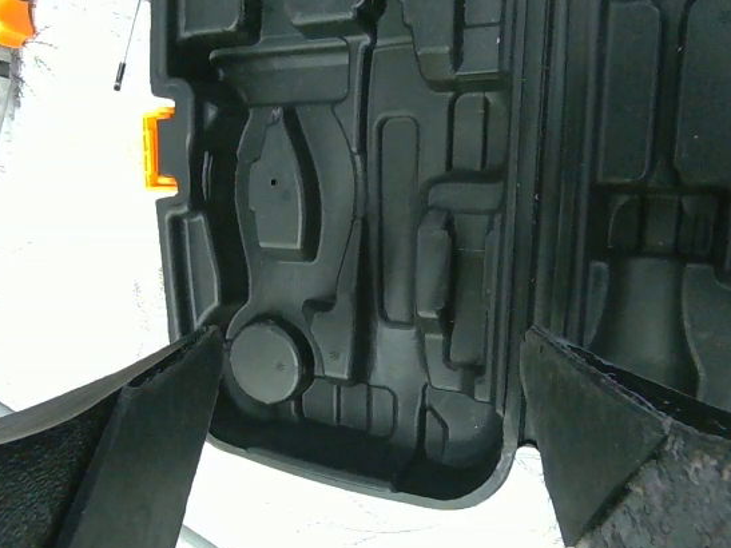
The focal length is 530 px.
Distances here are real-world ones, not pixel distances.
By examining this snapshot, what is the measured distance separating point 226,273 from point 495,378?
117 millimetres

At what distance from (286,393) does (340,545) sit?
3.29 inches

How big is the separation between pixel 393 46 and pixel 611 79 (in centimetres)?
7.8

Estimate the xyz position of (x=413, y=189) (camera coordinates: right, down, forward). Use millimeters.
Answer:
(18, -32, 196)

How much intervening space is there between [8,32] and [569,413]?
311 millimetres

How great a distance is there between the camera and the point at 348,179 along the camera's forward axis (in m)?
0.205

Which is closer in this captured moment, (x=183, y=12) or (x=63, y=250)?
(x=183, y=12)

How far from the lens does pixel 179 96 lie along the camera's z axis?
20.3 cm

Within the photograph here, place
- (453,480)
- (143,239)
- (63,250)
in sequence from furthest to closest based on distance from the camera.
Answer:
(63,250) → (143,239) → (453,480)

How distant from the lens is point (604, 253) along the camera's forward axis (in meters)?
0.164

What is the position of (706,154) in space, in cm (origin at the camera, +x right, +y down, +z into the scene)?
(9.4, -3.3, 14.1)

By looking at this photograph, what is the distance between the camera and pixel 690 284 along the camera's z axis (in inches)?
6.09

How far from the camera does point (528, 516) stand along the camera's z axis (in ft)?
0.675

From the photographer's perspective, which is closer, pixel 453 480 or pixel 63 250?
pixel 453 480

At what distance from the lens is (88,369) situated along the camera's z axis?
29.4cm

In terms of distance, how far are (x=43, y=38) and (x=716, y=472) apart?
33.3cm

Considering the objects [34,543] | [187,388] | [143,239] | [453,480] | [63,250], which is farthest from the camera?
[63,250]

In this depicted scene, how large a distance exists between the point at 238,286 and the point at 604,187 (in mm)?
147

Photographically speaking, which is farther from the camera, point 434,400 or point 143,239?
point 143,239

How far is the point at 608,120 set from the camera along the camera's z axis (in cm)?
15.1

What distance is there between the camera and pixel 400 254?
0.200 meters

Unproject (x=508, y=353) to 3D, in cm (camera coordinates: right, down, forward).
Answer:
(4.6, 2.6, 16.9)

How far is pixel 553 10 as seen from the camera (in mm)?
150
